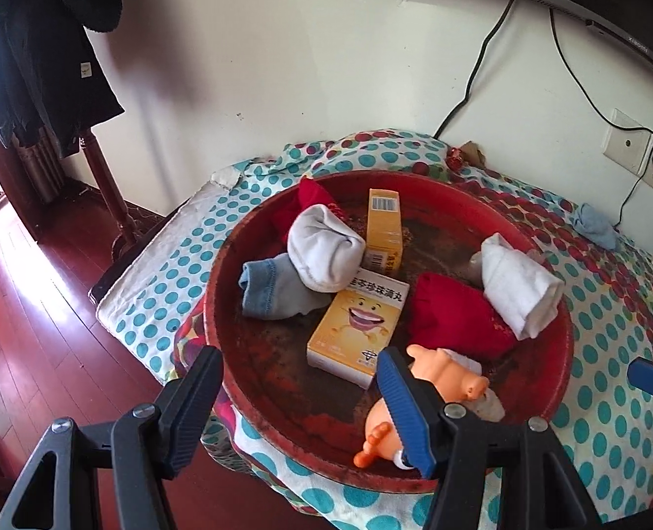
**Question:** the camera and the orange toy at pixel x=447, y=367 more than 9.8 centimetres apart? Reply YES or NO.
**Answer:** YES

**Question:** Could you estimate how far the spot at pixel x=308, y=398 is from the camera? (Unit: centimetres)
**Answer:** 21.1 centimetres from the camera.

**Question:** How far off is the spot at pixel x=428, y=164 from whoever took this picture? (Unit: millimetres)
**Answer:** It's about 417 millimetres away.

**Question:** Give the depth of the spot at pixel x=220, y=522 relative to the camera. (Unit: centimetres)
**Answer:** Looks like 54.1 centimetres.

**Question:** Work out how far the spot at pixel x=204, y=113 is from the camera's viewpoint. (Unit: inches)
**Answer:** Somewhere near 27.4 inches.

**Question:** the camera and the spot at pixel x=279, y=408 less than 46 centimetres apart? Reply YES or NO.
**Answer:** YES

